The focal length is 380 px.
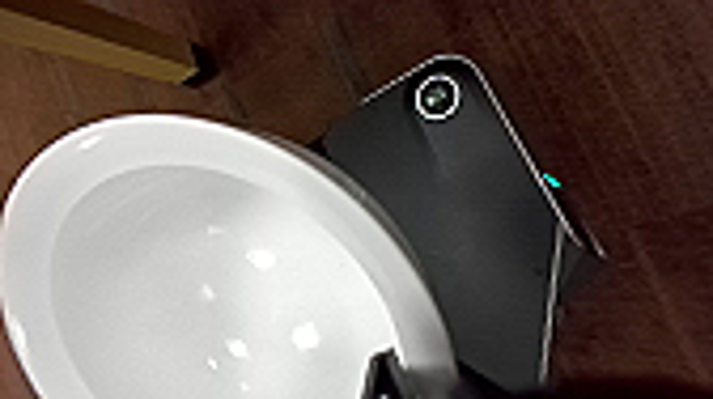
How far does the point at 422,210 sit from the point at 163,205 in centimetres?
35.8

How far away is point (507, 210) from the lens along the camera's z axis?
0.44m

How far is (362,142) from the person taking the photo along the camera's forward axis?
1.650ft

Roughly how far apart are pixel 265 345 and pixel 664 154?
2.268 ft

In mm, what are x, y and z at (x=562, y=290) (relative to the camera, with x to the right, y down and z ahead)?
(224, 99, 415)

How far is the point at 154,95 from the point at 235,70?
295 millimetres

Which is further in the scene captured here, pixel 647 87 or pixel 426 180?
pixel 647 87

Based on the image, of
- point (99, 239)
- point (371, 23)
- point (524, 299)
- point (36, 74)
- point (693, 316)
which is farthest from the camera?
point (36, 74)

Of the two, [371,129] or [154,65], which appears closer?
[371,129]

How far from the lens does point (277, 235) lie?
15.9 cm

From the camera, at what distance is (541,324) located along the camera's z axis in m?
0.42

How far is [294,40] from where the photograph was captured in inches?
33.83

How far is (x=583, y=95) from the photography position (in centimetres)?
63.6

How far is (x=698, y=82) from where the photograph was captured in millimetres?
575

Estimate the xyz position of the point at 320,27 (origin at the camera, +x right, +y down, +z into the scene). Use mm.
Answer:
(-76, -373, 830)

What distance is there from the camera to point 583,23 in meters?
0.63

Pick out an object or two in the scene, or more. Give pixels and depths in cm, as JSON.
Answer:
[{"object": "glossy white bowl", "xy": [193, 278], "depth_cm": 16.7}]

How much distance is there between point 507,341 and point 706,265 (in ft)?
1.32
